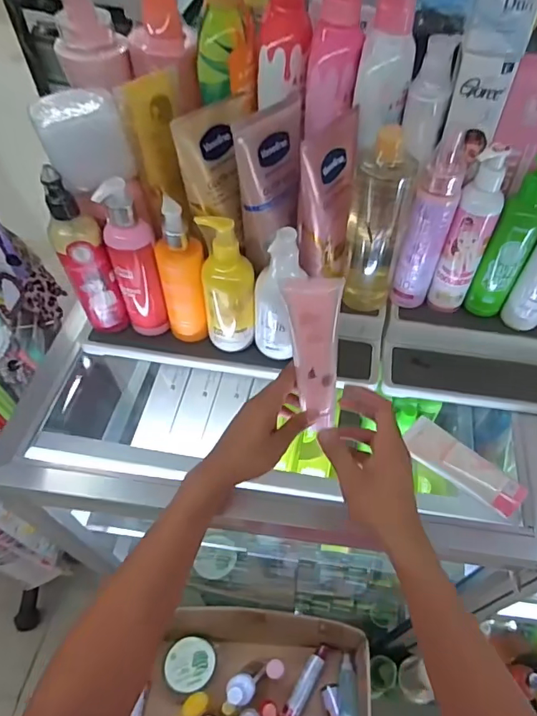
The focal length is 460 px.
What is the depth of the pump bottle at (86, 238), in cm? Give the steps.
Opposite edges: (45, 164), (118, 331)
Actual span ≈ 19.9 cm
Span in pixels = √((118 − 45)² + (331 − 164)²) = 182 px
Depth = focal length × actual span / span in pixels = 460 × 19.9 / 182 = 50.3 cm
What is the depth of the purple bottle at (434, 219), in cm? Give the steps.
Opposite edges: (458, 130), (407, 309)
Actual span ≈ 20.6 cm
Span in pixels = √((458 − 407)² + (309 − 130)²) = 186 px
Depth = focal length × actual span / span in pixels = 460 × 20.6 / 186 = 50.9 cm
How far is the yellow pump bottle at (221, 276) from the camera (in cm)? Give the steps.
Opposite edges: (221, 216), (236, 352)
Actual span ≈ 15.2 cm
Span in pixels = √((236 − 221)² + (352 − 216)²) = 137 px
Depth = focal length × actual span / span in pixels = 460 × 15.2 / 137 = 51.0 cm
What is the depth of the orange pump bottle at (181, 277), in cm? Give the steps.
Opposite edges: (175, 201), (183, 341)
Actual span ≈ 15.7 cm
Span in pixels = √((183 − 175)² + (341 − 201)²) = 140 px
Depth = focal length × actual span / span in pixels = 460 × 15.7 / 140 = 51.6 cm
